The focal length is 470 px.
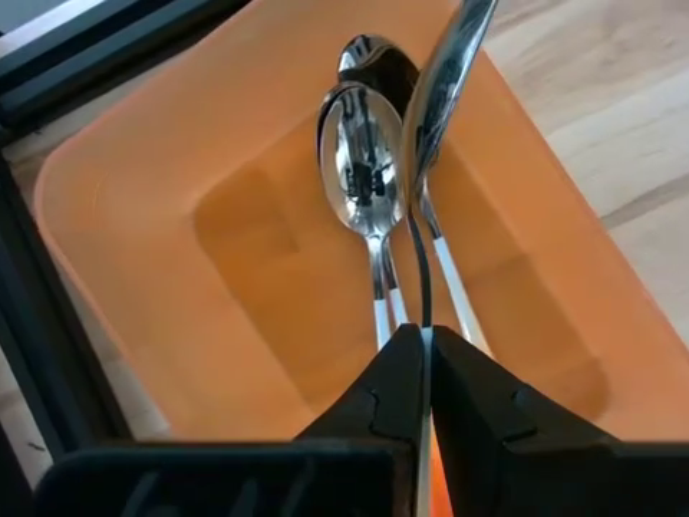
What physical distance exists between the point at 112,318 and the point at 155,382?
33 millimetres

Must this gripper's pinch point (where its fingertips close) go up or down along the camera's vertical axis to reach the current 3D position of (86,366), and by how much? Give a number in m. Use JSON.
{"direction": "down", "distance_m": 0.026}

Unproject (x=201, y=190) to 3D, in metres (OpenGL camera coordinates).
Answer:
(-0.059, 0.028, -0.200)

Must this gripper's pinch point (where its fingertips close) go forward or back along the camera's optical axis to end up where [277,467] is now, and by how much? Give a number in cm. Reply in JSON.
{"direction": "back", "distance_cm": 7.3}

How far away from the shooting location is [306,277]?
194 millimetres

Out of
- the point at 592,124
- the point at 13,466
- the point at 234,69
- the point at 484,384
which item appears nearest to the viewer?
the point at 484,384

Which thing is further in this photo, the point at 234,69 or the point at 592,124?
the point at 234,69

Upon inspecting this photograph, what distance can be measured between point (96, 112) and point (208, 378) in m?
0.12

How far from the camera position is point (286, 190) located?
0.636 ft

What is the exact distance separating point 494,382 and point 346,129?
0.10 m

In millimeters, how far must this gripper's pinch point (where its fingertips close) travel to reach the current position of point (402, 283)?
78

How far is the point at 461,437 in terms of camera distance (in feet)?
0.24

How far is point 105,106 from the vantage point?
8.05 inches

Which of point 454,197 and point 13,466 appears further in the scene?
point 13,466

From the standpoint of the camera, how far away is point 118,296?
20.8 centimetres

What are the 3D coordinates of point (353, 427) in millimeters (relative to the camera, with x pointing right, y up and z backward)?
(1, -22, -61)

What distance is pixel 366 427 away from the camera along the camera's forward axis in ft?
0.20

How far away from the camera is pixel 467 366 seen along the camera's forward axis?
8.0 centimetres

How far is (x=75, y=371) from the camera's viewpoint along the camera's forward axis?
19.8 cm

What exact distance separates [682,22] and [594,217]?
80 mm

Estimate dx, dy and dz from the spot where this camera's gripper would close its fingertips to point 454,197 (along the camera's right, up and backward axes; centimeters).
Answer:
(2.4, 4.4, -7.4)

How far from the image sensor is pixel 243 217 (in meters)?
0.20

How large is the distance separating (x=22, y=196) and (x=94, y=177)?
0.132 ft

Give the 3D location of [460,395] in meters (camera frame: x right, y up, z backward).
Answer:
(0.019, -0.022, -0.074)

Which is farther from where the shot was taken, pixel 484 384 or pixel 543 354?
pixel 543 354

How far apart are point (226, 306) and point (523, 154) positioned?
136 millimetres

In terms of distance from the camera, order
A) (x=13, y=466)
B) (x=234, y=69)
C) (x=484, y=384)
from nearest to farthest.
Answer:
(x=484, y=384) → (x=234, y=69) → (x=13, y=466)
